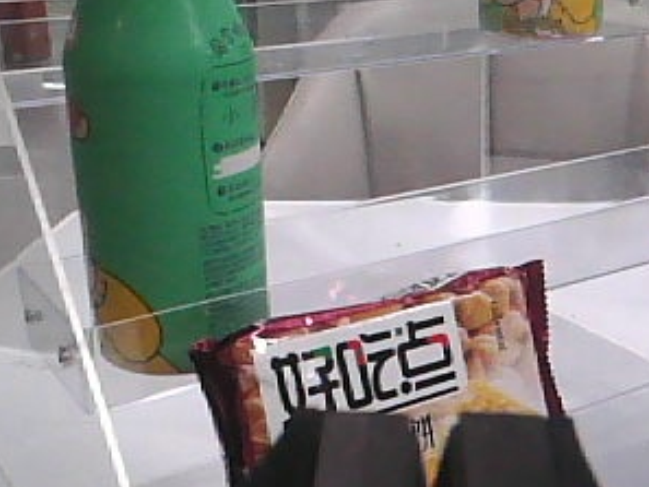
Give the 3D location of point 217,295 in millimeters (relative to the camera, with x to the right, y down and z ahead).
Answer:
(-38, 19, 385)

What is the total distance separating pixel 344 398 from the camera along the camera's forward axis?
365 millimetres

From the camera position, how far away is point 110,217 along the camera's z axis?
37.9 cm

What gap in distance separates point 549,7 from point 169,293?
25.7 centimetres

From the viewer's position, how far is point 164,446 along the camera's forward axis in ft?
1.81

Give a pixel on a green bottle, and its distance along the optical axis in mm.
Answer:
(162, 97), 360 mm

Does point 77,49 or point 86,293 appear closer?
point 77,49

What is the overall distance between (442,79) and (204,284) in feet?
2.34

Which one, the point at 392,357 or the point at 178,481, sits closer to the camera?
the point at 392,357

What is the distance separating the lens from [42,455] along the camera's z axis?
1.814ft

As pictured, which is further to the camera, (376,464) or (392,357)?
(392,357)

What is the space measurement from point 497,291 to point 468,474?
0.31 metres

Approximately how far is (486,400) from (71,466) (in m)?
0.24

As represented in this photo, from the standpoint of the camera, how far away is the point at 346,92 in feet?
3.44

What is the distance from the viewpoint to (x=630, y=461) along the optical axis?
0.51 m

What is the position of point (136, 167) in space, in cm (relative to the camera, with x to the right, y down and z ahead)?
(-6.2, -2.6, 36.8)

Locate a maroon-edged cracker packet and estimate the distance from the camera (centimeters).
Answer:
(387, 372), 37.3 centimeters

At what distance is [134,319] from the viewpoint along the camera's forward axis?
378 mm

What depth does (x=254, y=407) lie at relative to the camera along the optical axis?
35.3 cm
